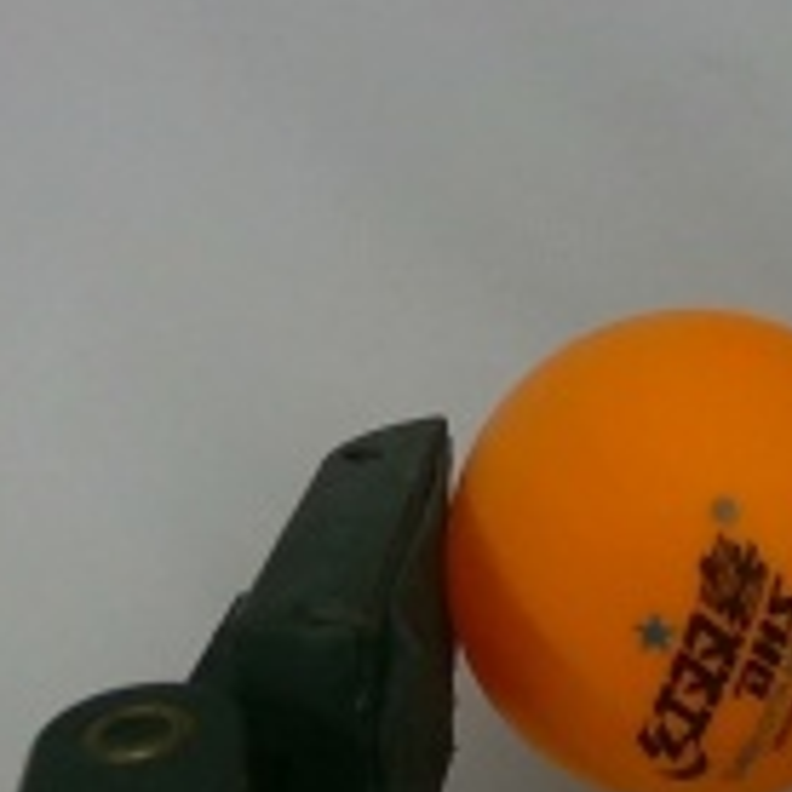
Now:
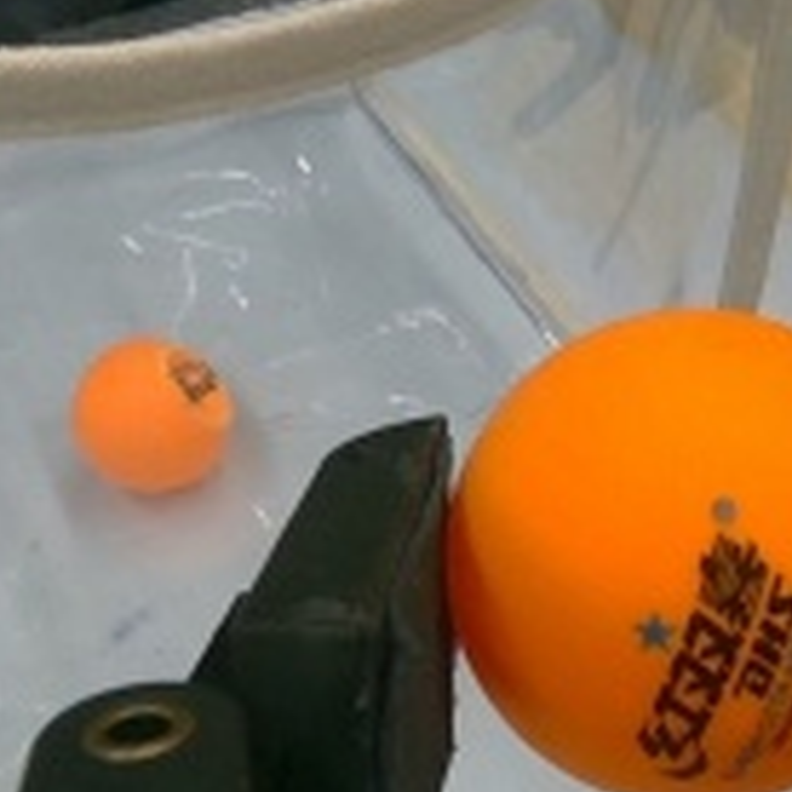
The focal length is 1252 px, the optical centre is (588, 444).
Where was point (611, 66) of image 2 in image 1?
out of view
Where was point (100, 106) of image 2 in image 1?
out of view
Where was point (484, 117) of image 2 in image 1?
out of view
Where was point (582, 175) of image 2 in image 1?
out of view
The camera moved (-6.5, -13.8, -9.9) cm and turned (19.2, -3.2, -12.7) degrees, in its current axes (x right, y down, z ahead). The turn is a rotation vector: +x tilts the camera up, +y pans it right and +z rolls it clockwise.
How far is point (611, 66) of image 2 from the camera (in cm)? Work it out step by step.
Match in image 1: out of view, so can't triangulate
Depth by eye ~ 47.2 cm
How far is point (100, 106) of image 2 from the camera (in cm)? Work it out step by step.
Match in image 1: out of view, so can't triangulate
Depth by eye ~ 13.1 cm
